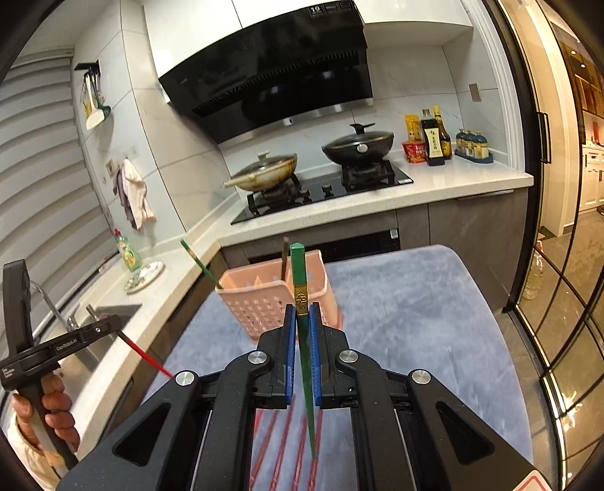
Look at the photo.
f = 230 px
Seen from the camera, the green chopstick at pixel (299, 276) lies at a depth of 10.9 cm.
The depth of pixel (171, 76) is 68.8 cm.
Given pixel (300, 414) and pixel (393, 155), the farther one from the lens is pixel (393, 155).
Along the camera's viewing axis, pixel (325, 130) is 114.3 cm out.
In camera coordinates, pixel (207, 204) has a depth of 108.2 cm.
